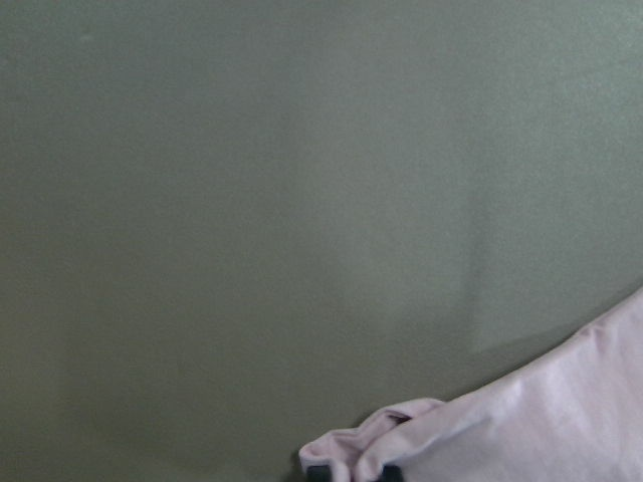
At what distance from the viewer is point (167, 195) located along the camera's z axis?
0.16 meters

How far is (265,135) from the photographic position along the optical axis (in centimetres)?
16.5

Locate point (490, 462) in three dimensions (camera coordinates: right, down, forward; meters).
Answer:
(0.054, 0.070, 0.149)

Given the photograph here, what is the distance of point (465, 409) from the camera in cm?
14.9

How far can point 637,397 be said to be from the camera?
15.6 centimetres

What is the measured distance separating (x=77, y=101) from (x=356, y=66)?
0.327 ft

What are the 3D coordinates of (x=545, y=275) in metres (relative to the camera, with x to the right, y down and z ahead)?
(0.077, 0.011, 0.162)

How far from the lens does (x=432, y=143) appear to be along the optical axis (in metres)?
0.17

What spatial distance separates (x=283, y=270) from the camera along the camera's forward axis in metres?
0.16

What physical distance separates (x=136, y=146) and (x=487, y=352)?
0.14 meters

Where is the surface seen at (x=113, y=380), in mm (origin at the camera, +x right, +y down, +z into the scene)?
(-70, 46, 157)

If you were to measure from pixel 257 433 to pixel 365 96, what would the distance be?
0.12 metres

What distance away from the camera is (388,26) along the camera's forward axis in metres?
0.17

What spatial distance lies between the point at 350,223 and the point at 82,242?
0.303 ft

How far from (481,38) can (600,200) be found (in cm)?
7.1

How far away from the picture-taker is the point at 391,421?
152 mm

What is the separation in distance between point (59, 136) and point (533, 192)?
0.17 metres

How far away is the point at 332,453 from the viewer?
0.494 feet
